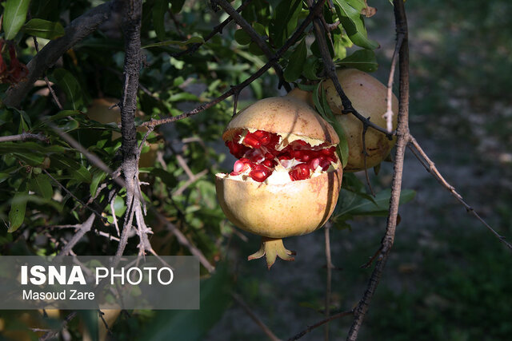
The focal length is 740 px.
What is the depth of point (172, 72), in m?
0.741
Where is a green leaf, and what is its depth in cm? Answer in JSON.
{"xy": [331, 120], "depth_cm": 56.3}
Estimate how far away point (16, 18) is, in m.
0.508
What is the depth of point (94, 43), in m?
0.672
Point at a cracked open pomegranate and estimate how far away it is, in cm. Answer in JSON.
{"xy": [279, 173], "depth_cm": 56.7}
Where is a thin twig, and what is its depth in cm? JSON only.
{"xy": [390, 86], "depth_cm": 46.6}
